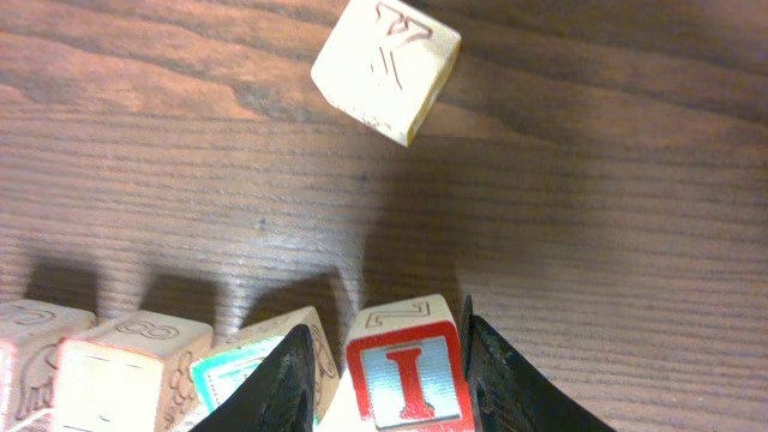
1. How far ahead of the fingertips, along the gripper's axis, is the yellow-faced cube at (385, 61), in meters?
0.036 meters or so.
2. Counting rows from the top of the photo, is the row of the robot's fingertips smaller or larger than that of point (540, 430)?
The row number is smaller for the robot's fingertips.
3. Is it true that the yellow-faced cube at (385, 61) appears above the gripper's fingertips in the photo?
Yes.
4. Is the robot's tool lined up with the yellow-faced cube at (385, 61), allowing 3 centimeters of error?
No
